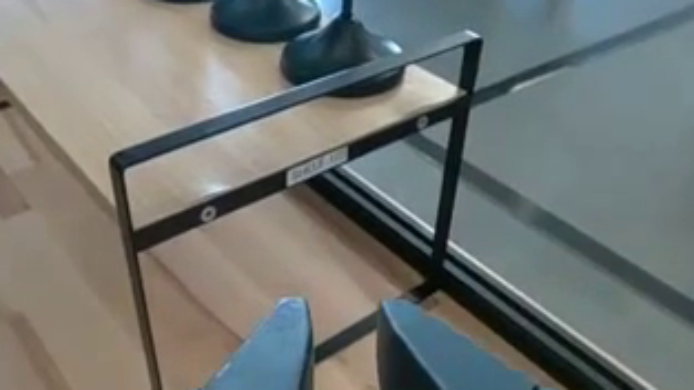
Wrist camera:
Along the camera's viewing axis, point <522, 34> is 2804 millimetres out.
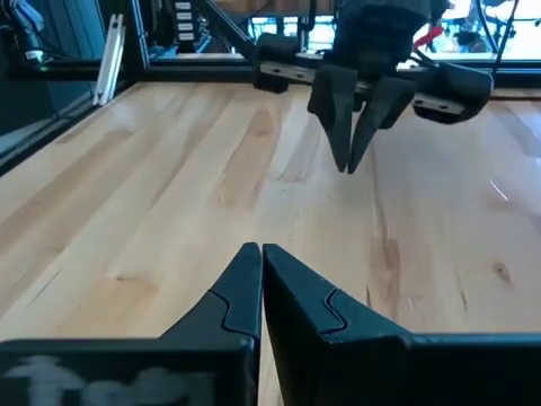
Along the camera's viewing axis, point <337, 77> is 286 millimetres out.
